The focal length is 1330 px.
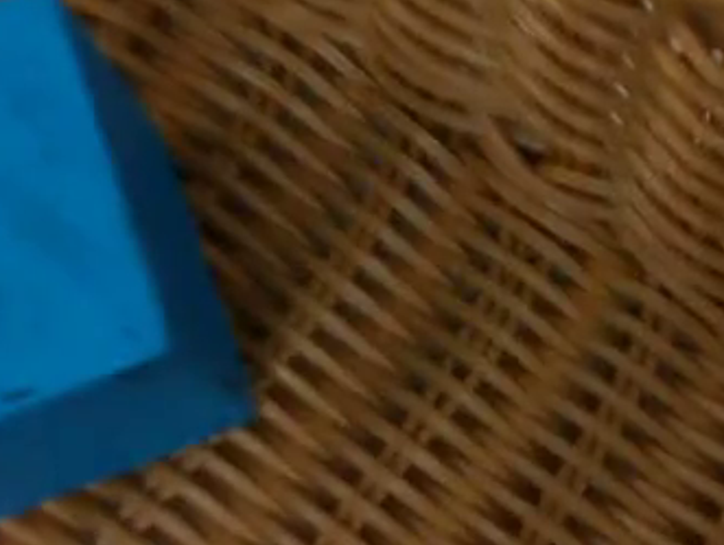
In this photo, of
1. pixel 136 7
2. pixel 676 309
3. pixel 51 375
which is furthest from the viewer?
pixel 136 7

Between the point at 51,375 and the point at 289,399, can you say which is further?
the point at 289,399

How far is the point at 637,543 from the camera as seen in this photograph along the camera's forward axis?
185 millimetres

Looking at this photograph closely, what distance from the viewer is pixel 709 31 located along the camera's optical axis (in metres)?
0.161

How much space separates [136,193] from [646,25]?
6.5 cm

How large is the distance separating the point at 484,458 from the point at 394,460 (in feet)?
0.043

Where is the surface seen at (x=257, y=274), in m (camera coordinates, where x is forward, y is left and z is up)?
(0.201, 0.016, 0.000)

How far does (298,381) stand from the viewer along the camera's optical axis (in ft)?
0.643

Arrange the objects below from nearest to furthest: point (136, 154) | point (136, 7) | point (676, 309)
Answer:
point (136, 154), point (676, 309), point (136, 7)

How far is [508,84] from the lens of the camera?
19.0 cm

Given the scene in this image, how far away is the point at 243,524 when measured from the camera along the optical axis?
0.628 feet

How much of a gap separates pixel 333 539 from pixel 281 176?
0.055 meters

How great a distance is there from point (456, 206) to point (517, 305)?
1.8 cm

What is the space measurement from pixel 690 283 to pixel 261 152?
0.067 meters

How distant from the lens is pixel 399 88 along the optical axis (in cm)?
20.5

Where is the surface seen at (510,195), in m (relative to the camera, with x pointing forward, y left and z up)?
(0.200, -0.022, 0.012)

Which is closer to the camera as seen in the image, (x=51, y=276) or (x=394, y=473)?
(x=51, y=276)

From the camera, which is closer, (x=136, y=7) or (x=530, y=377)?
(x=530, y=377)

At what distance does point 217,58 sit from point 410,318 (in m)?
0.051

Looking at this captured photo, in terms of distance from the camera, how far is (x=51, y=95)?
6.11 inches

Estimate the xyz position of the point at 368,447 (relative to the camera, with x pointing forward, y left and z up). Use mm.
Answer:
(193, -1, -25)

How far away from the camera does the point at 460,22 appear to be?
0.613ft

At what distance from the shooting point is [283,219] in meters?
0.203
